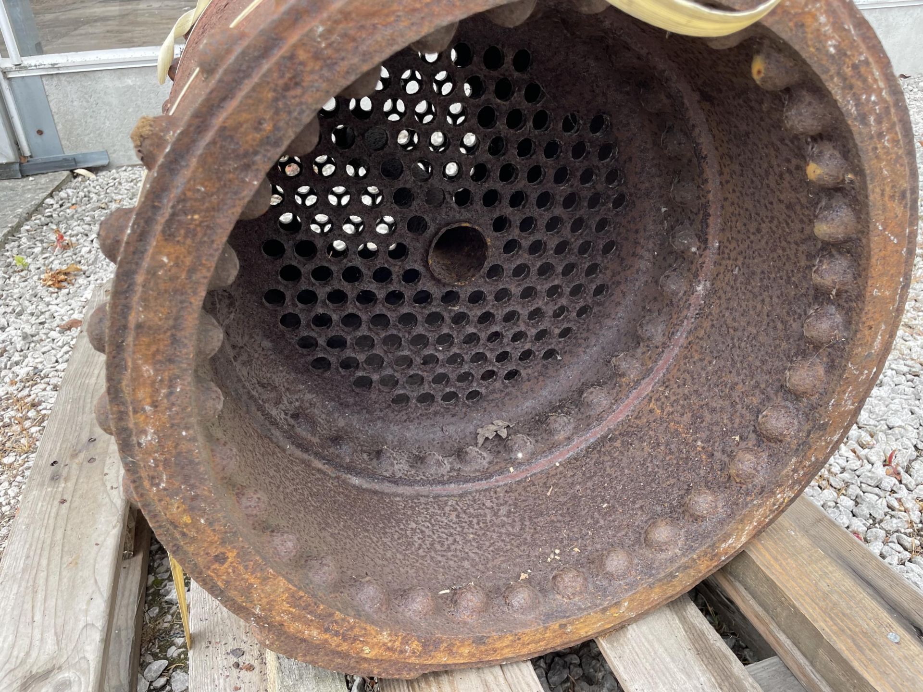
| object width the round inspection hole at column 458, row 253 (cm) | 7.3 |
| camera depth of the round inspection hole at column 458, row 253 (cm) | 121.0 |
